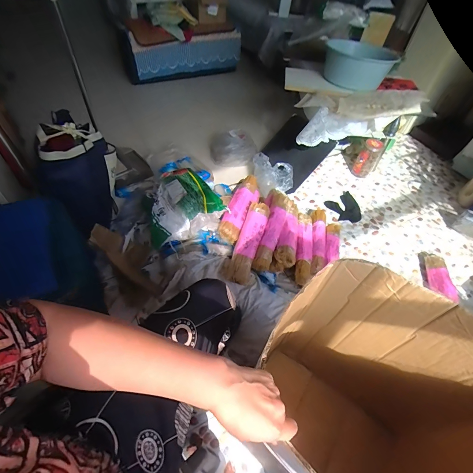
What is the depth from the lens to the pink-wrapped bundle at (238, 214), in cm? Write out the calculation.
Edges: (255, 178), (222, 238)
Actual size across the line of sight ≈ 29.8 cm
Size in the image = √((255 − 222)² + (238 − 178)²) = 68 px
Focal length ≈ 280 px
Distance from the camera = focal length × actual size / size in the image = 280 × 29.8 / 68 = 122.7 cm
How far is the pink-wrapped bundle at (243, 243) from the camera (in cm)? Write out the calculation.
Edges: (258, 202), (234, 282)
Actual size across the line of sight ≈ 32.5 cm
Size in the image = √((258 − 234)² + (282 − 202)²) = 84 px
Distance from the camera = focal length × actual size / size in the image = 280 × 32.5 / 84 = 108.3 cm
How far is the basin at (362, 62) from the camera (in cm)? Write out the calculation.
Edges: (326, 44), (398, 62)
Actual size across the line of sight ≈ 37.6 cm
Size in the image = √((398 − 326)² + (62 − 44)²) = 74 px
Distance from the camera = focal length × actual size / size in the image = 280 × 37.6 / 74 = 142.3 cm
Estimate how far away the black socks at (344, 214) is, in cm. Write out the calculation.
Edges: (339, 196), (357, 222)
Actual size across the line of sight ≈ 16.1 cm
Size in the image = √((357 − 339)² + (222 − 196)²) = 32 px
Distance from the camera = focal length × actual size / size in the image = 280 × 16.1 / 32 = 140.9 cm
